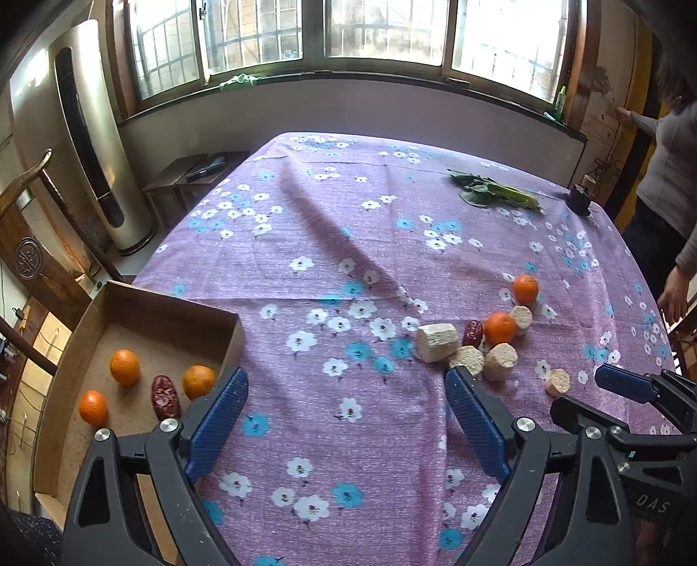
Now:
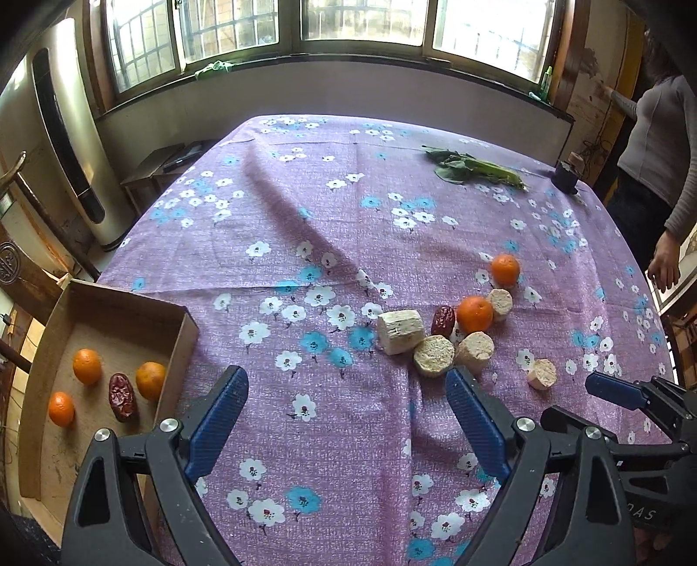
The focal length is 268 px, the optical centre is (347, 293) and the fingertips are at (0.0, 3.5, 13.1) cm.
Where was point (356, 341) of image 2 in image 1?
[397, 350]
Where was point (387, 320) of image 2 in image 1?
[427, 332]
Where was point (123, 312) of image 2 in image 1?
[167, 316]
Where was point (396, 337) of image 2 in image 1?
[435, 346]
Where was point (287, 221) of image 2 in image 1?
[329, 238]
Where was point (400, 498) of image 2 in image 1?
[436, 487]
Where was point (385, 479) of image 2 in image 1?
[423, 473]
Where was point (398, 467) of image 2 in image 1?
[435, 460]
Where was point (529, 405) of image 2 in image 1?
[546, 409]
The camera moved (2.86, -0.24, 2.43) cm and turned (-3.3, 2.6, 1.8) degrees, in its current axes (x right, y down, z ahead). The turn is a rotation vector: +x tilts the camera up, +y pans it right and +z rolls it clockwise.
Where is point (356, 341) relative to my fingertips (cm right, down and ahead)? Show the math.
In image 1: (397, 350)
Lens distortion: small
With the camera's turn undone = (397, 350) rotated by (3.3, -2.6, -1.8) degrees = (386, 332)
Parallax in x = 386 - 356 = 30 px
Pixels from centre = 386 - 347 = 39 px
Depth = (focal length * move right - pixels from centre * move ahead) / parallax = (268 * 2.86 - 39 * 2.43) / 30 = (766.48 - 94.77) / 30 = 671.71 / 30 = 22.4 cm
Right of the camera = (x - centre x) * depth / focal length = (356 - 347) * 22.4 / 268 = 0.8 cm
Down from the camera = (y - centre y) * depth / focal length = (341 - 293) * 22.4 / 268 = 4.0 cm
From the fingertips = (right, down, depth) - fingertips = (0.8, 4.0, 22.4) - (0.0, 3.5, 13.1) = (0.8, 0.5, 9.3) cm
Between the fingers? no
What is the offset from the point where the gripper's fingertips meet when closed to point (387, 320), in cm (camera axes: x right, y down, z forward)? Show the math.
In image 1: (427, 332)
Lens distortion: too large to triangulate
Depth ≈ 19.7 cm
Right of the camera = (x - centre x) * depth / focal length = (387 - 347) * 19.7 / 268 = 2.9 cm
Down from the camera = (y - centre y) * depth / focal length = (320 - 293) * 19.7 / 268 = 2.0 cm
From the fingertips = (right, down, depth) - fingertips = (2.9, 2.0, 19.7) - (0.0, 3.5, 13.1) = (2.9, -1.5, 6.6) cm
Between the fingers? no
